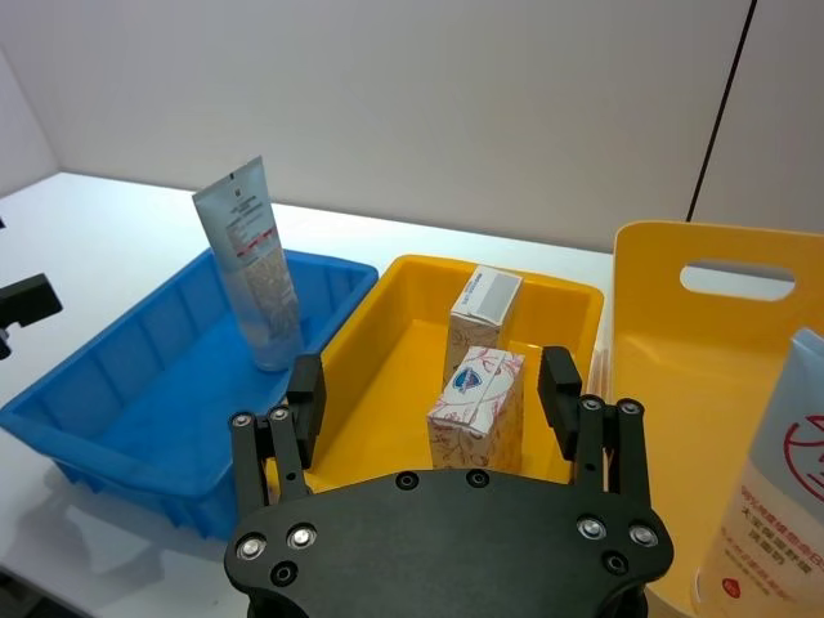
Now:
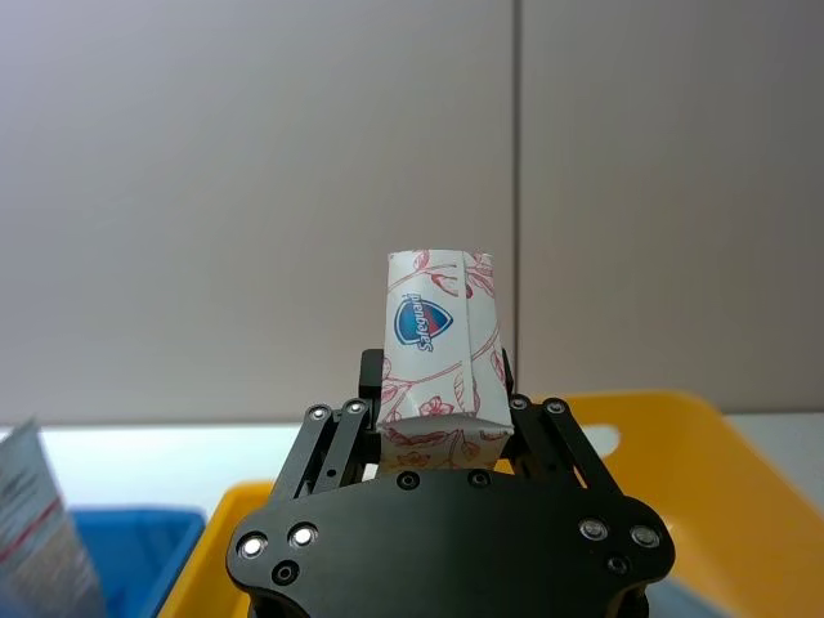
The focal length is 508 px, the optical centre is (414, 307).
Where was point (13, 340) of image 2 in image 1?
[230, 115]
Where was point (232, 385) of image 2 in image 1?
[403, 181]
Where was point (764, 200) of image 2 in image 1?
out of view
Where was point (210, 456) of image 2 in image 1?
[377, 241]
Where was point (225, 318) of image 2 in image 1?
[407, 112]
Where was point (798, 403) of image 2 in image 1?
out of view
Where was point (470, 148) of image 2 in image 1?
out of view
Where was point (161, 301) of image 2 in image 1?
[352, 89]
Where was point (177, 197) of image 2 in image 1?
out of view
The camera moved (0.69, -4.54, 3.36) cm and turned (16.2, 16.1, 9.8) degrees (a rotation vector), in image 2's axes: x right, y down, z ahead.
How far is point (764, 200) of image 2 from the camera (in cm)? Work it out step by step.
In image 1: out of view, so can't triangulate
Depth by eye ≈ 40.4 cm
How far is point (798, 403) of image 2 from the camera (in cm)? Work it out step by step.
In image 1: out of view, so can't triangulate
Depth by eye ≈ 49.5 cm
